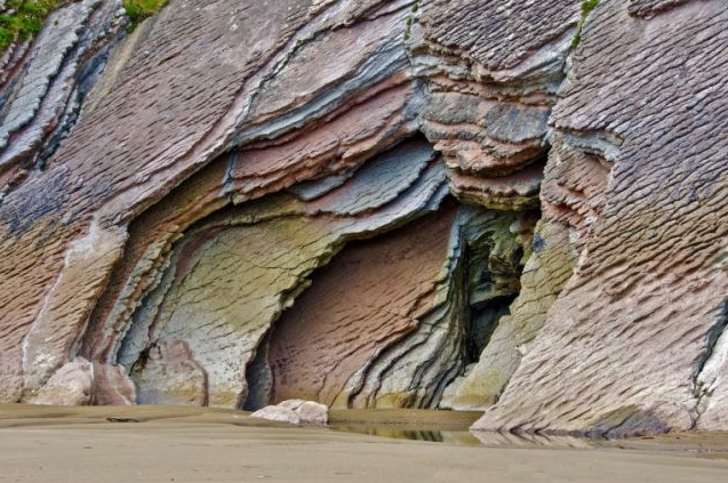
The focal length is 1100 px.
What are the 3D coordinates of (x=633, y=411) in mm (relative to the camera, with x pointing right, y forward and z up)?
(2027, 8285, -1280)

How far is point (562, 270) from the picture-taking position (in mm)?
11492

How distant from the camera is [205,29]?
14.4 metres

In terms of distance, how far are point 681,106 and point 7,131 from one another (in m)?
8.56

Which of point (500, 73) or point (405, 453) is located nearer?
point (405, 453)

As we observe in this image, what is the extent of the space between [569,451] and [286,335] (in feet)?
25.8

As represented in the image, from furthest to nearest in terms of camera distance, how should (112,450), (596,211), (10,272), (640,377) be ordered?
(10,272) → (596,211) → (640,377) → (112,450)

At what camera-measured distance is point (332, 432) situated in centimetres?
846

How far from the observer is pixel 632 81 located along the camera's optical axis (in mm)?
10726

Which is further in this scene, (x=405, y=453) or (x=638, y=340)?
(x=638, y=340)

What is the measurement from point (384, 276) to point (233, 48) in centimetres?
344

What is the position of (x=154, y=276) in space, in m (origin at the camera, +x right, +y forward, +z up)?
(-2.54, 13.44, -0.43)

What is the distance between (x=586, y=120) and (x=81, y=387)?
5918 millimetres

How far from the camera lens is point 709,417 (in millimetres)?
7834

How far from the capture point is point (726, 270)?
28.6 feet

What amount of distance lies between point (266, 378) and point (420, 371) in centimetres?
192

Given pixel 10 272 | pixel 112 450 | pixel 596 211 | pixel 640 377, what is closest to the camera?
pixel 112 450

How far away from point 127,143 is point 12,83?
240cm

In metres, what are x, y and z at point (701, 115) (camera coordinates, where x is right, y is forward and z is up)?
(3.02, 9.89, 1.13)

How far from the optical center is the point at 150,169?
13.2 m

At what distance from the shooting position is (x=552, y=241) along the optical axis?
11572 millimetres

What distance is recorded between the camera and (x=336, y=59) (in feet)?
43.7

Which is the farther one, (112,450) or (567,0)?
(567,0)
